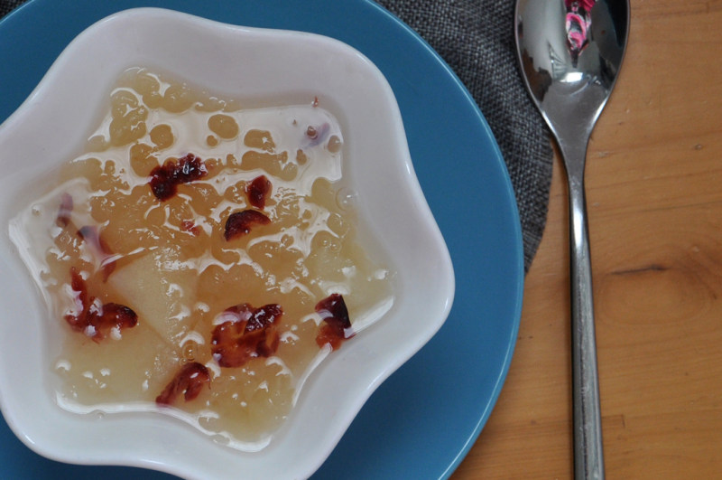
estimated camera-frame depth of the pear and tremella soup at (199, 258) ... 31.2 cm.
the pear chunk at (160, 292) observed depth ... 30.8 cm.
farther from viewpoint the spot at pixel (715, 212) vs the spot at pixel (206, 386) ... The spot at pixel (715, 212).
